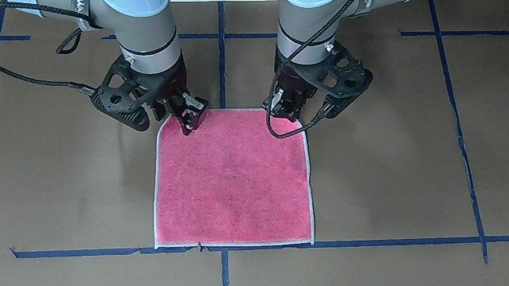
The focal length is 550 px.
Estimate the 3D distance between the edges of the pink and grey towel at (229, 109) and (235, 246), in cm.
23.6
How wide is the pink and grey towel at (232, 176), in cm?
24.8
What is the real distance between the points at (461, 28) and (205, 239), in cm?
61.5
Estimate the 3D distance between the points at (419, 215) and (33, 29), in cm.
73.4
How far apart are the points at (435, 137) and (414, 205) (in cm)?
13.1
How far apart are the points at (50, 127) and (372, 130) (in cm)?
53.2
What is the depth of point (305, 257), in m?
0.834
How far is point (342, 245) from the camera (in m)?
0.843
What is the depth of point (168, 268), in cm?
81.5
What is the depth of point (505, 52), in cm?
101.0
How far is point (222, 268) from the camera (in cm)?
82.0
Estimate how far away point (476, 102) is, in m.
0.966
